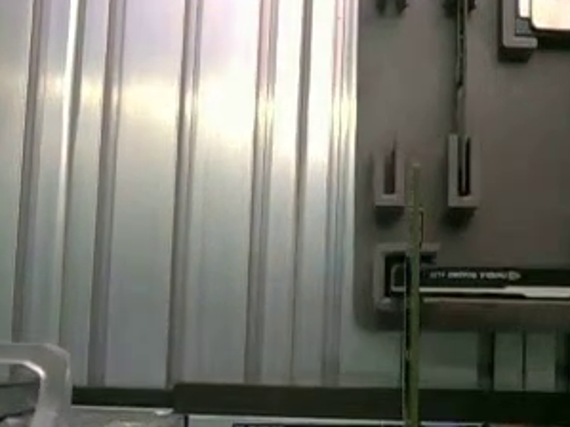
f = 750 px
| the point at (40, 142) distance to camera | 40.6 centimetres |
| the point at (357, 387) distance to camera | 36.7 centimetres |
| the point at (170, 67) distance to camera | 40.7 centimetres |
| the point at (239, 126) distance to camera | 39.9 centimetres |
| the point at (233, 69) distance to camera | 40.4 centimetres |
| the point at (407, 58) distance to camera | 39.3 centimetres |
